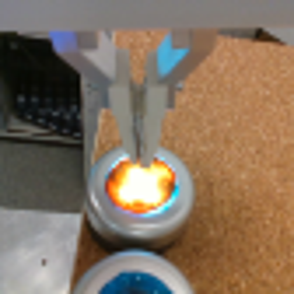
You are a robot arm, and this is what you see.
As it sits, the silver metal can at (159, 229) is 4.0 cm tall.
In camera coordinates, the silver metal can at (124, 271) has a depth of 18.9 cm.
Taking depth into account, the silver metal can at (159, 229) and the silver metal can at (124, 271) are 3.3 cm apart.
